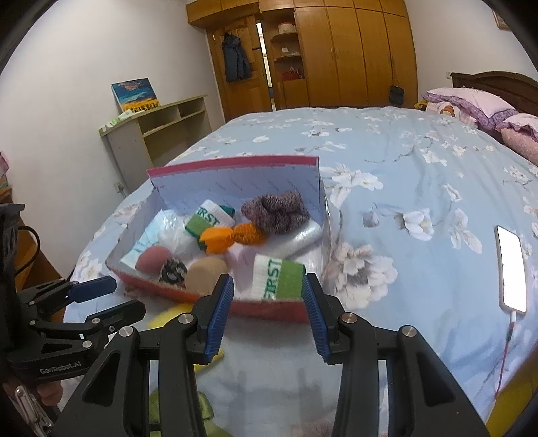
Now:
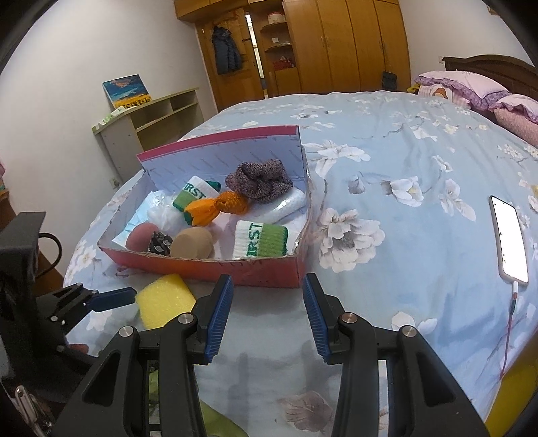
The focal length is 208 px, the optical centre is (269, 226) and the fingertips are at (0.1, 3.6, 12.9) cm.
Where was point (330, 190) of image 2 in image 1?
[345, 222]
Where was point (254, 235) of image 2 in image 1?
[273, 272]
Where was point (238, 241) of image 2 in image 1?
[257, 277]
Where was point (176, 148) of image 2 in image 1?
[188, 168]
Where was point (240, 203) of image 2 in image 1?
[258, 236]
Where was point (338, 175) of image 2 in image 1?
[353, 207]
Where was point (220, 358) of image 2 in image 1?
[234, 386]
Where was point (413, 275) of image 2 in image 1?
[421, 311]
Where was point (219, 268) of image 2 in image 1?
[236, 304]
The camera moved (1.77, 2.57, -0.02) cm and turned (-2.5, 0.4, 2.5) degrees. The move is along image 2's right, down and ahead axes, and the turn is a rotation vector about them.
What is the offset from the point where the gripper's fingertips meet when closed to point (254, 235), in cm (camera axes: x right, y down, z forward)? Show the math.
In image 1: (273, 272)
Lens distortion: small
Corrected for the turn = (273, 272) rotated by (2.5, -0.4, -2.5) degrees = (273, 262)
Parallax in y = 262 - 235 = 27 px
Pixels from centre = 262 - 226 = 36 px
Depth = (focal length × move down - pixels from centre × move ahead) / parallax = (208 × 2.57 - 36 × (-0.02)) / 27 = (534.56 - (-0.72)) / 27 = 535.28 / 27 = 19.8 cm
Right of the camera = (x - centre x) × depth / focal length = (254 - 269) × 19.8 / 208 = -1.4 cm
Down from the camera = (y - centre y) × depth / focal length = (235 - 226) × 19.8 / 208 = 0.9 cm
Offset = (right, down, depth) - fingertips = (-1.4, 0.9, 19.8) - (0.1, 3.6, 12.9) = (-1.5, -2.7, 6.9) cm
Between the fingers? no
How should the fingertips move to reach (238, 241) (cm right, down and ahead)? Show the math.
In image 1: (257, 277)
Lens distortion: small
Corrected for the turn = (257, 277) rotated by (2.5, -0.4, -2.5) degrees = (258, 268)
Parallax in y = 268 - 241 = 27 px
Pixels from centre = 268 - 226 = 42 px
Depth = (focal length × move down - pixels from centre × move ahead) / parallax = (208 × 2.57 - 42 × (-0.02)) / 27 = (534.56 - (-0.84)) / 27 = 535.4 / 27 = 19.8 cm
Right of the camera = (x - centre x) × depth / focal length = (238 - 269) × 19.8 / 208 = -3.0 cm
Down from the camera = (y - centre y) × depth / focal length = (241 - 226) × 19.8 / 208 = 1.4 cm
Offset = (right, down, depth) - fingertips = (-3.0, 1.4, 19.8) - (0.1, 3.6, 12.9) = (-3.1, -2.2, 6.9) cm
Between the fingers? no
